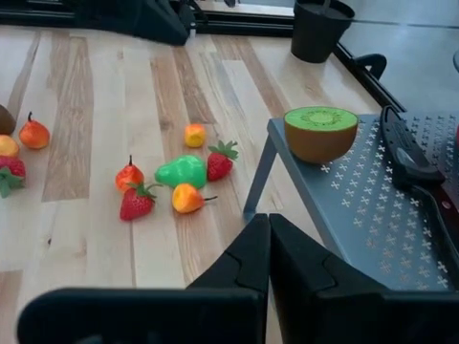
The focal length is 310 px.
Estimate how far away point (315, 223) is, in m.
0.209
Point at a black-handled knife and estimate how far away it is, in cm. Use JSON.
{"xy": [418, 178], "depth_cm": 22.2}
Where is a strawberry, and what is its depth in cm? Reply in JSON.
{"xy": [225, 154], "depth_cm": 38.3}
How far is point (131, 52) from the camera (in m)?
0.555
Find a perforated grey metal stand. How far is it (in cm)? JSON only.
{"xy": [369, 221], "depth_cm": 20.6}
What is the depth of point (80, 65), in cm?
50.2
